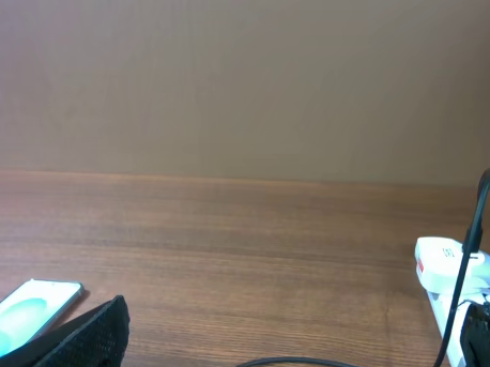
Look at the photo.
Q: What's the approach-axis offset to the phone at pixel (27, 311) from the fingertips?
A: 0.180 metres
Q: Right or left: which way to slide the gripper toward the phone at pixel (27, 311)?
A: Left
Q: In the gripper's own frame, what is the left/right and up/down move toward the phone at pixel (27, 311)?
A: 0.261 metres left, 0.172 metres down
